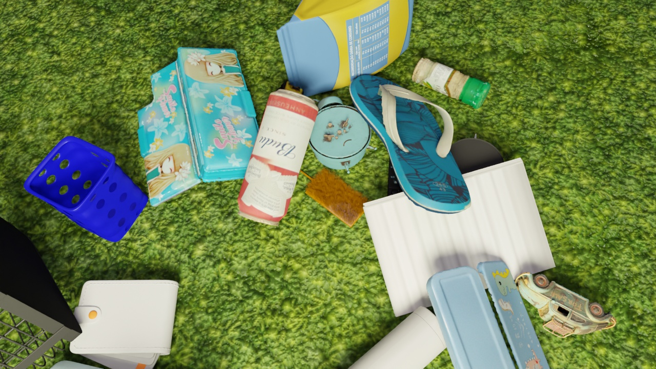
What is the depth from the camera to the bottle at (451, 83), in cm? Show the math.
Edge pixels: (415, 66), (485, 98)
True span across the line of sight ≈ 11.5 cm
Span in pixels = √((485 − 415)² + (98 − 66)²) = 77 px
Focal length ≈ 470 px
Distance from the camera = focal length × true span / span in pixels = 470 × 11.5 / 77 = 70.2 cm
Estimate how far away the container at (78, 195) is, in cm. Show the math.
Edge pixels: (46, 155), (139, 215)
True span across the line of sight ≈ 14.3 cm
Span in pixels = √((139 − 46)² + (215 − 155)²) = 111 px
Distance from the camera = focal length × true span / span in pixels = 470 × 14.3 / 111 = 60.5 cm
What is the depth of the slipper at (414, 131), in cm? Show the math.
Edge pixels: (373, 75), (451, 213)
True span across the line of sight ≈ 20.4 cm
Span in pixels = √((451 − 373)² + (213 − 75)²) = 159 px
Distance from the camera = focal length × true span / span in pixels = 470 × 20.4 / 159 = 60.3 cm
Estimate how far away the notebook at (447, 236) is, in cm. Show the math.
Edge pixels: (378, 262), (539, 212)
True span across the line of sight ≈ 20.8 cm
Span in pixels = √((539 − 378)² + (262 − 212)²) = 169 px
Distance from the camera = focal length × true span / span in pixels = 470 × 20.8 / 169 = 57.8 cm
